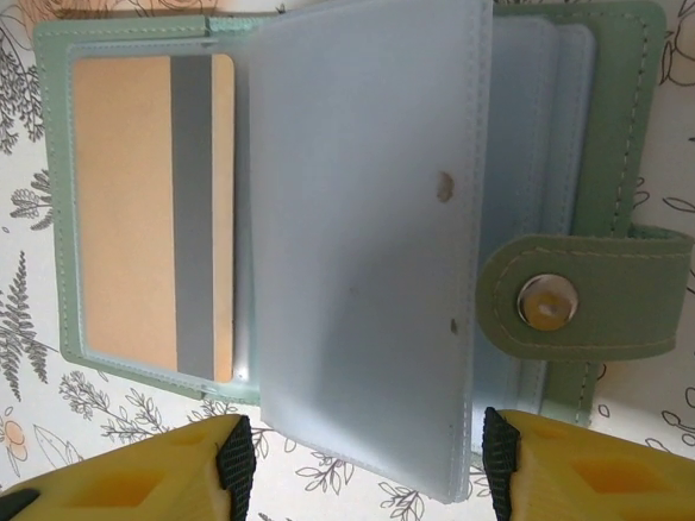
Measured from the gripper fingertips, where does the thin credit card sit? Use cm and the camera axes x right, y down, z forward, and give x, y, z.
(-5.7, -6.8, 2.9)
